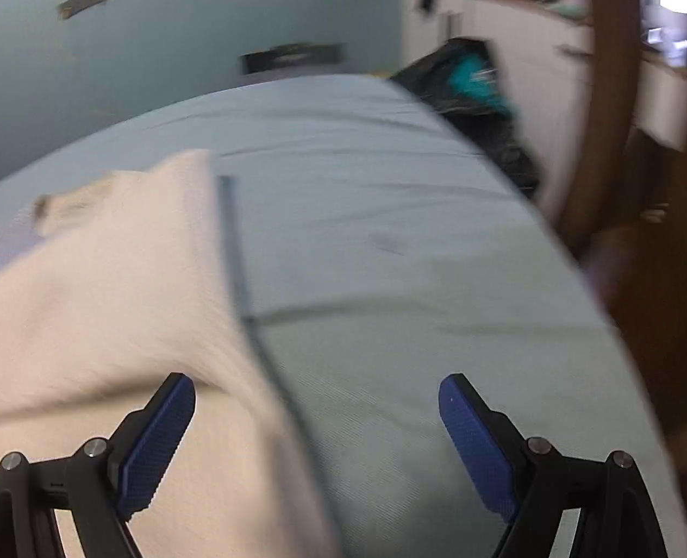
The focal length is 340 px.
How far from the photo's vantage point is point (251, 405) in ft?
0.53

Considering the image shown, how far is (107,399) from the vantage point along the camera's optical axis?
158 mm

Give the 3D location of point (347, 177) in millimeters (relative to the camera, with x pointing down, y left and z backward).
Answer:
(-95, -5, -307)

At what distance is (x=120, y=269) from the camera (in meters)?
0.23

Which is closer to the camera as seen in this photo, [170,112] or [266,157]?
[266,157]

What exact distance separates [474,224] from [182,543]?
29.5 cm

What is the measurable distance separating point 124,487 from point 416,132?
419 mm

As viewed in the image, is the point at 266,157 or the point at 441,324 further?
the point at 266,157

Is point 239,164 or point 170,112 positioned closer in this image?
point 239,164

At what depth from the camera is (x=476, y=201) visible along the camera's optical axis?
283 millimetres

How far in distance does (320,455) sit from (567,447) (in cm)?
14.2

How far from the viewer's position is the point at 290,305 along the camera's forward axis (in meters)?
0.21

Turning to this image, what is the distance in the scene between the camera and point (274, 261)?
236mm

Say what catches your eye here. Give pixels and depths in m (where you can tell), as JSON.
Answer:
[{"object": "bare sheet", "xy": [424, 271], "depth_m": 0.228}, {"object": "black bag", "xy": [473, 92]}, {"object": "sweater", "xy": [98, 298], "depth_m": 0.209}]

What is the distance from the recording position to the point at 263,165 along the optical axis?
0.33m

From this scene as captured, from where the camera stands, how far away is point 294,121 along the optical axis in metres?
0.41

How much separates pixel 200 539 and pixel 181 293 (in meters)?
0.16

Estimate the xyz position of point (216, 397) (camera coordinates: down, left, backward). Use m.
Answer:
(0.064, 0.067, -0.162)
